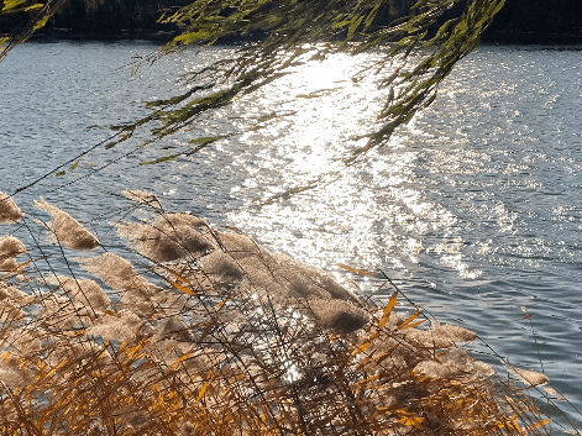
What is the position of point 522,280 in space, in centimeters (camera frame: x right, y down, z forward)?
(330, 90, 1479)

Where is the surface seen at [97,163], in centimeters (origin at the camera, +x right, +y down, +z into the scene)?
(-546, -154, 2911)

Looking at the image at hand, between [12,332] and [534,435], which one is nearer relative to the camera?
[534,435]

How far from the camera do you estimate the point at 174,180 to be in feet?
80.3

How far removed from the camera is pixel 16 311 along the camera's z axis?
17.9ft

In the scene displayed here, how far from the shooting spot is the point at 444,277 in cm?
1519

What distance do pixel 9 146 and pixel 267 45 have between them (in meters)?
28.4

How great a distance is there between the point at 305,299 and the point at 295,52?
949 mm

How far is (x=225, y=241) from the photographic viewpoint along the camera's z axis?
14.2 feet

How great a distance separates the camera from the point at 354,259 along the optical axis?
16219 millimetres

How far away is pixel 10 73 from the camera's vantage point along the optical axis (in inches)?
2626

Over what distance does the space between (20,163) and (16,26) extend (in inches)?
971

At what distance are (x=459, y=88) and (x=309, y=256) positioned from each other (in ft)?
135

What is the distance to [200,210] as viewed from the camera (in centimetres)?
2054

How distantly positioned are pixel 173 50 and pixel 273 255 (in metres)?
0.98

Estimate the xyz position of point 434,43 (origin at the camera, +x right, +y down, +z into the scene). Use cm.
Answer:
(64, -78, 462)

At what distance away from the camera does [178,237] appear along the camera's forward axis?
4.33 meters

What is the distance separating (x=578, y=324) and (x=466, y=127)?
25.1 m

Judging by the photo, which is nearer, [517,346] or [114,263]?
[114,263]

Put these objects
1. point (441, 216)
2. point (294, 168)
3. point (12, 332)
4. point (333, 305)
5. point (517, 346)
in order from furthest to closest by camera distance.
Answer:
point (294, 168) > point (441, 216) > point (517, 346) > point (12, 332) > point (333, 305)

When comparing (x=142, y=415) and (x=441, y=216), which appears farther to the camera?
(x=441, y=216)

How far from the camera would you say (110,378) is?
4.77 meters

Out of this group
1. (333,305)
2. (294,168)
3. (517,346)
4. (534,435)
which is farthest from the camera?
(294,168)
